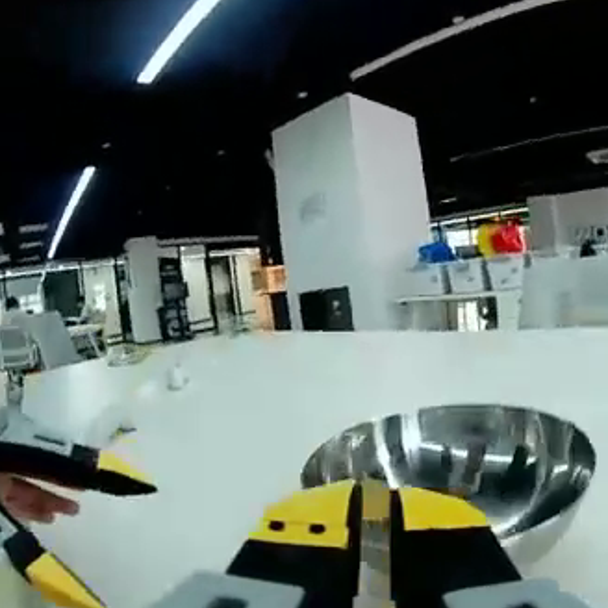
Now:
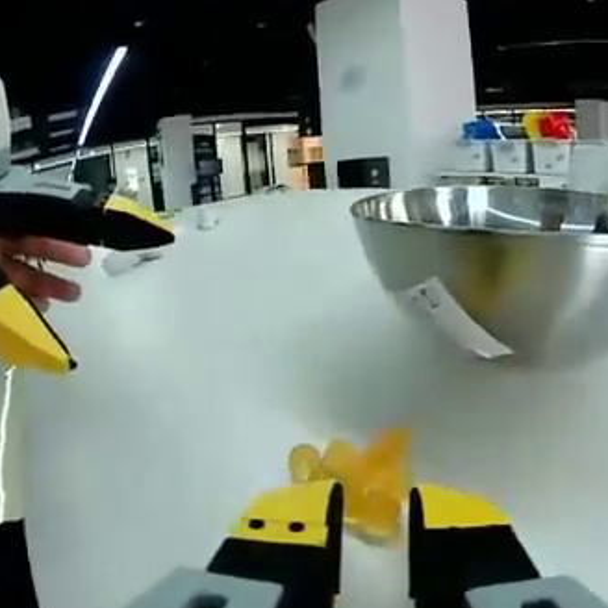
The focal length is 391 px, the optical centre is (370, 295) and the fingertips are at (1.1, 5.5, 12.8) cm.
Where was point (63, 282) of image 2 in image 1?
[64, 500]
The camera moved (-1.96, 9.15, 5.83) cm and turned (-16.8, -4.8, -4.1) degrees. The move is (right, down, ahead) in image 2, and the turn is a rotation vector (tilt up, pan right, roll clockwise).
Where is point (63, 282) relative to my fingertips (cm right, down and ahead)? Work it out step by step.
Same point in image 1: (64, 500)
Lens distortion: too large to triangulate
Depth by eye ≈ 21.3 cm
Right of the camera ≈ -21.6 cm
Down from the camera ≈ -0.9 cm
Offset = (right, down, depth) - fingertips = (-21.6, -0.9, 21.3) - (1.1, 5.5, 12.8) = (-22.7, -6.4, 8.5) cm
Would closing now pinch that exact spot? no
